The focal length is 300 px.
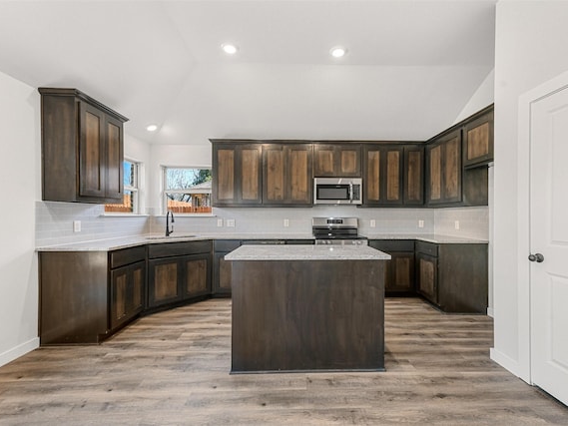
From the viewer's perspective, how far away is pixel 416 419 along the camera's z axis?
1.78m

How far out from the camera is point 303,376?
2284 millimetres

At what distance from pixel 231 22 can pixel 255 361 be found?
119 inches

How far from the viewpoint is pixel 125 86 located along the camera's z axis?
11.0 ft

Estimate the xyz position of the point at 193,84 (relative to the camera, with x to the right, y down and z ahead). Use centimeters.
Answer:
(-116, -165, 391)

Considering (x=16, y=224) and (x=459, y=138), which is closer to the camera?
(x=16, y=224)

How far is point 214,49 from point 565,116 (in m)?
3.18

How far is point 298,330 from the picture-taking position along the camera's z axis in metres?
2.35

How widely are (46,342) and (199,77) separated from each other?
10.7 ft

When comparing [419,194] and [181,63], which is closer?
[181,63]

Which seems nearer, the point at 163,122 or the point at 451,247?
the point at 451,247

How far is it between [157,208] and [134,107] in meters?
1.74

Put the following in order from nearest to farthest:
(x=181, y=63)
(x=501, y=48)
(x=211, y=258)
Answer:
(x=501, y=48) < (x=181, y=63) < (x=211, y=258)

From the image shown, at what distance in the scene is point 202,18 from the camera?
284cm

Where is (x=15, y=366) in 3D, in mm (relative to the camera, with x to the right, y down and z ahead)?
(-2193, 1260, 2551)

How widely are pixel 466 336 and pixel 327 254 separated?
6.11ft

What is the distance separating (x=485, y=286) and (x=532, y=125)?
7.45 feet

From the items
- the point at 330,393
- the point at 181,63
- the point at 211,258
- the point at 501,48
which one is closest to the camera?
the point at 330,393

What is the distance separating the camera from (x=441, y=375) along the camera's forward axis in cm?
225

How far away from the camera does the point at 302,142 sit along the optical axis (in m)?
4.67

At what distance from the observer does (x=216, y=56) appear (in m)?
3.45

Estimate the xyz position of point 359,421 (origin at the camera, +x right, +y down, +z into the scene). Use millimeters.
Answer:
(458, 1254, 1782)

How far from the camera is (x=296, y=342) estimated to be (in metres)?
2.35
